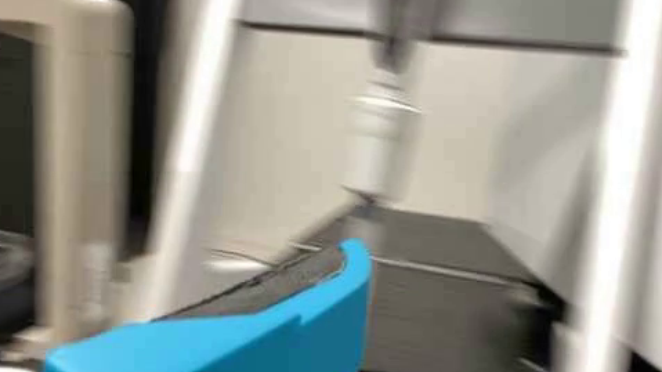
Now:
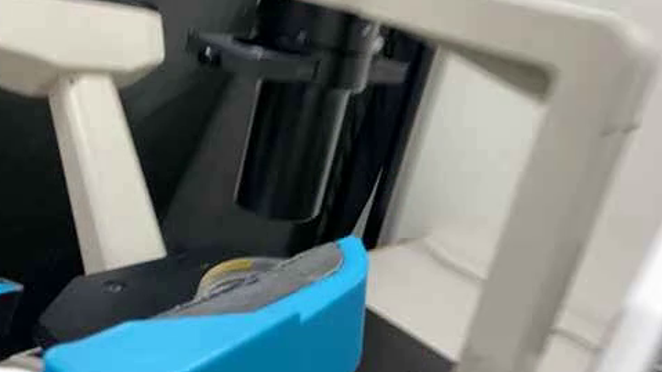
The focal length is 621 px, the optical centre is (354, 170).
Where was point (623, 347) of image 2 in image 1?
[171, 200]
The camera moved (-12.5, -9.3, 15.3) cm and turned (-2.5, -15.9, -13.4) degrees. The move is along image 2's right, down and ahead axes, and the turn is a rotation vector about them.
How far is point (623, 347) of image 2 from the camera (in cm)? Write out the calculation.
In image 1: (171, 200)
Lens distortion: small
With the camera's turn undone = (171, 200) rotated by (2.5, 15.9, 13.4) degrees = (348, 150)
Shift in x = 348 - 623 = -275 px
Pixels from centre = 348 - 354 = -6 px
Depth = (focal length * move right - pixels from centre * move ahead) / shift = (621 * (-12.5) - (-6) * 15.3) / (-275) = (-7762.5 - (-91.8)) / (-275) = -7670.7 / (-275) = 27.9 cm
